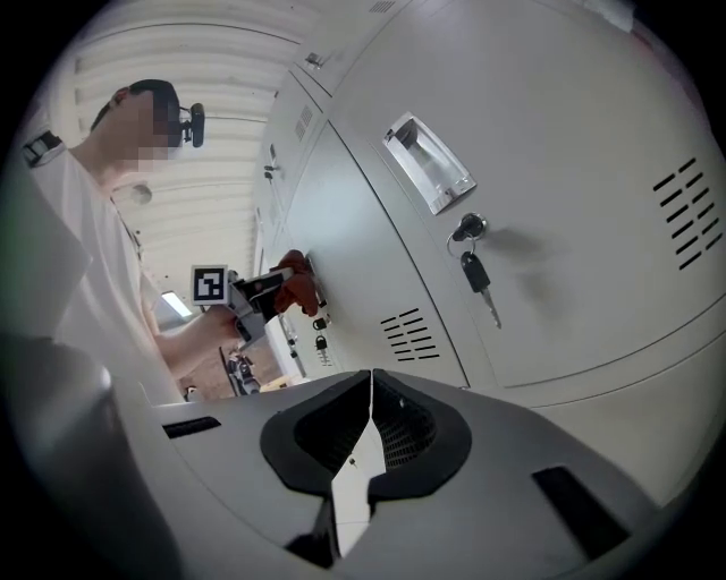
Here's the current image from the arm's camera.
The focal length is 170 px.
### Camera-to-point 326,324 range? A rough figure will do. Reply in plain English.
Close to 34 cm.

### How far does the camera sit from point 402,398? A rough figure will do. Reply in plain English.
That's 7 cm.

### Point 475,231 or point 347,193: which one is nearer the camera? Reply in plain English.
Point 475,231, by the look of it.

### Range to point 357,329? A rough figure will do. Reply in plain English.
26 cm.

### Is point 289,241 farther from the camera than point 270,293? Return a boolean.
true

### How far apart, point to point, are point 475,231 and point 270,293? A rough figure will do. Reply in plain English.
I'd say 33 cm.

